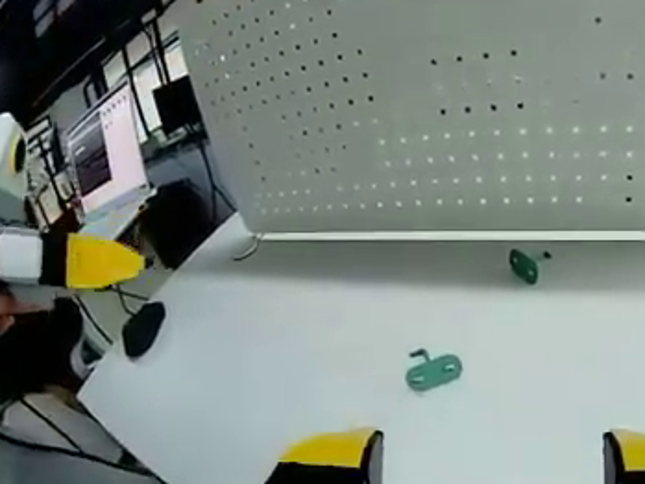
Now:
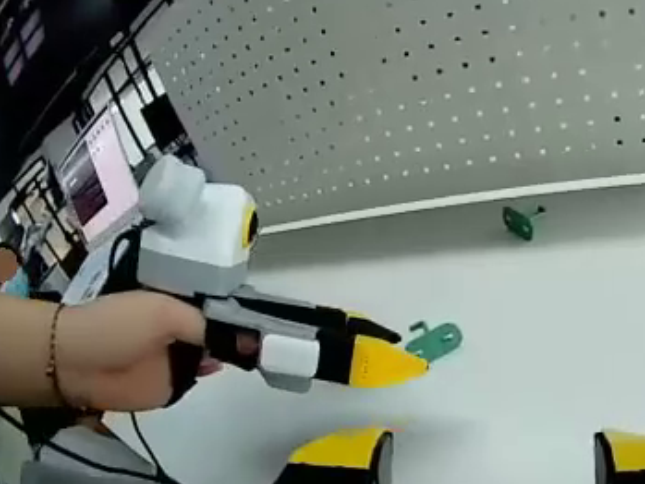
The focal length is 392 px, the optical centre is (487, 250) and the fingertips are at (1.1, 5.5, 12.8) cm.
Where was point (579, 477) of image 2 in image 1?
out of view
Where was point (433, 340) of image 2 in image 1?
[434, 369]
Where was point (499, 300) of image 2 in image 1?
[500, 336]
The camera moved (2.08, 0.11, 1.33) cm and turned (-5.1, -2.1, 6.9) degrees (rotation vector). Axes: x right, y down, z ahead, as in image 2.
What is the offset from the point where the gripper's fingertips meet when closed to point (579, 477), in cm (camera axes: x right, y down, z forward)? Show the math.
Match in image 1: out of view, so can't triangulate
Estimated depth ≈ 19.5 cm
Right of the camera ≈ 5.3 cm
Down from the camera ≈ 13.2 cm
From the fingertips = (right, down, depth) − fingertips = (5.3, 13.2, 19.5) − (1.1, 5.5, 12.8) = (4.2, 7.7, 6.7) cm
Between the fingers? no
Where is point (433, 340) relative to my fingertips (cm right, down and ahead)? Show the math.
Match in image 1: (434, 369)
Lens distortion: small
With the camera's turn undone = (434, 369) rotated by (5.1, 2.1, -6.9) degrees = (462, 336)
Shift in x = 462 − 433 = 29 px
Pixels from centre = 462 − 487 = -25 px
Depth = (focal length × move right − pixels from centre × move ahead) ÷ shift = (392 × 2.08 − (-25) × 1.33) ÷ 29 = (815.36 − (-33.25)) ÷ 29 = 848.61 ÷ 29 = 29.3 cm
Right of the camera ≈ -4.1 cm
Down from the camera ≈ 7.0 cm
From the fingertips = (right, down, depth) − fingertips = (-4.1, 7.0, 29.3) − (1.1, 5.5, 12.8) = (-5.2, 1.5, 16.5) cm
Between the fingers? no
